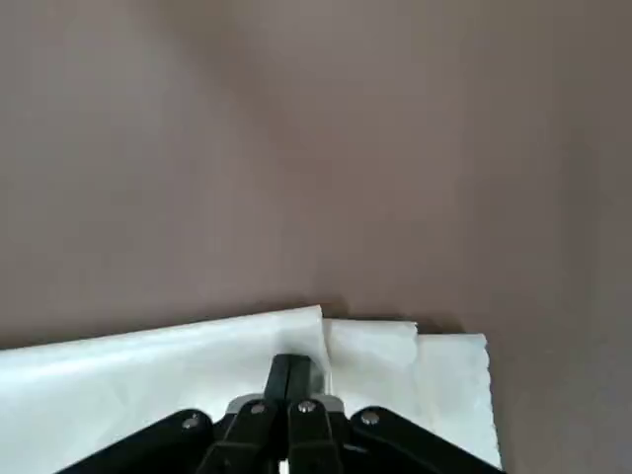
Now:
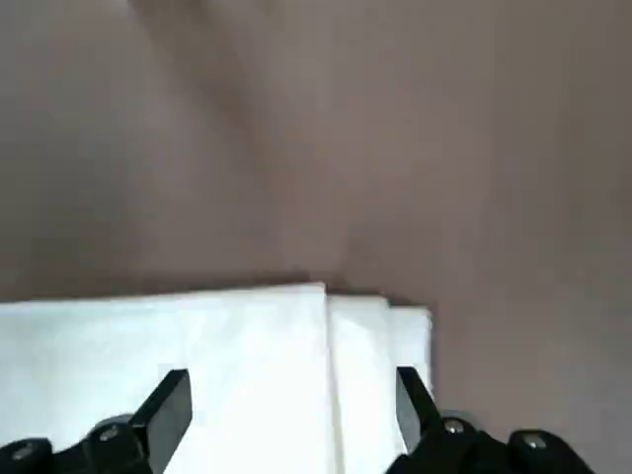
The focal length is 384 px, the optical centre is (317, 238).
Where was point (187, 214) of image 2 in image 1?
[171, 208]
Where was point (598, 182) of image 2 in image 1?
out of view
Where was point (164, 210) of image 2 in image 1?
[140, 204]
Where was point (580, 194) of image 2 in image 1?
out of view
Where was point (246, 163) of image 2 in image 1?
[253, 131]
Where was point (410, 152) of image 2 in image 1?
[493, 99]
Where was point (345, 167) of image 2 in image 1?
[396, 127]
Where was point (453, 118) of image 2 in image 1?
[557, 46]
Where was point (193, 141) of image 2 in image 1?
[179, 107]
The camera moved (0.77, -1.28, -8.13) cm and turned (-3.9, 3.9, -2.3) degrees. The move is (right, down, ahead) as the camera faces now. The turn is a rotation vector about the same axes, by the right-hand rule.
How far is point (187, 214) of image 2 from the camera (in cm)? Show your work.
In image 1: (171, 208)
Lens distortion: small
With the camera's turn undone = (171, 208) rotated by (3.9, -3.9, 2.3) degrees = (141, 174)
Parallax in x = 141 - 187 = -46 px
Pixels from centre = 141 - 317 = -176 px
Depth = (focal length * move right - pixels from centre * move ahead) / parallax = (384 * 0.77 - (-176) * (-8.13)) / (-46) = (295.68 - 1430.88) / (-46) = -1135.2 / (-46) = 24.7 cm
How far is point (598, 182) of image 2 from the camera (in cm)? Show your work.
In image 1: out of view, so can't triangulate
Depth by eye ≈ 23.6 cm
